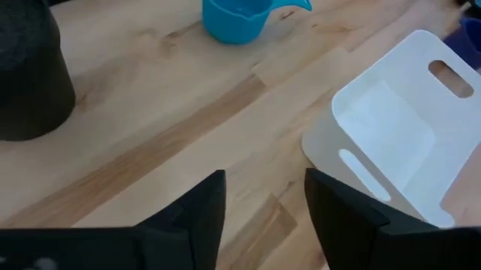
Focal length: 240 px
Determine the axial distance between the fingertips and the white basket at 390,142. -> Approx. 20.4 centimeters.
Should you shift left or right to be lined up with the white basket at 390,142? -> Looks like right.
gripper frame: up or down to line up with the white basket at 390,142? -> Go down.
